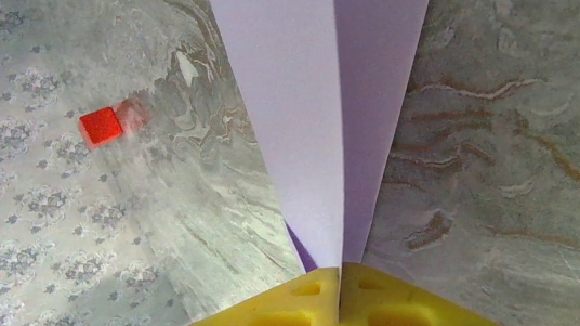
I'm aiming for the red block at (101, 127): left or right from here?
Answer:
left
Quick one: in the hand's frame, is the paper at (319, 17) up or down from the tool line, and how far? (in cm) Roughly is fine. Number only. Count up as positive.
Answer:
5
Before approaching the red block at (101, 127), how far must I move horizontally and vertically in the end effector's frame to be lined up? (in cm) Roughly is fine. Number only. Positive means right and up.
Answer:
-23, -10
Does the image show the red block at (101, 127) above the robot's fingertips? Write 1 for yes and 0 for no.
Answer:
1
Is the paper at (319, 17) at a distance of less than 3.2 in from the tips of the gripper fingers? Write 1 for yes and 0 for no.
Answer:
1
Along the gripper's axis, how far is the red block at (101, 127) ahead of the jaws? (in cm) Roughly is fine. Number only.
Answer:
30
